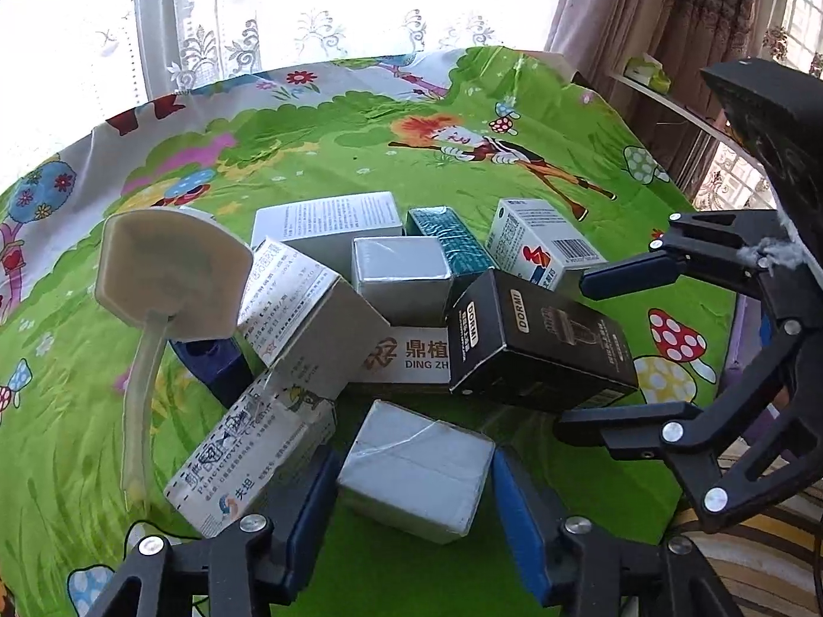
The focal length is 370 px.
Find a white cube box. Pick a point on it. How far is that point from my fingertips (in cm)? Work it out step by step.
Where the fingertips would meet: at (412, 452), depth ~ 13.1 cm
White cube box: at (414, 472), depth ~ 11.2 cm
Forward = object depth - fingertip depth = 11.2 - 13.1 = -1.9 cm
Right of the fingertips ~ 0.1 cm
Down from the fingertips ~ 0.2 cm
Total distance = sqrt(forward**2 + right**2 + down**2) = sqrt((-1.9)**2 + 0.1**2 + 0.2**2) = 1.9 cm
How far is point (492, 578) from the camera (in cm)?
12.7
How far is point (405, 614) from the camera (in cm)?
11.6
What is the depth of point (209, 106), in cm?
32.9
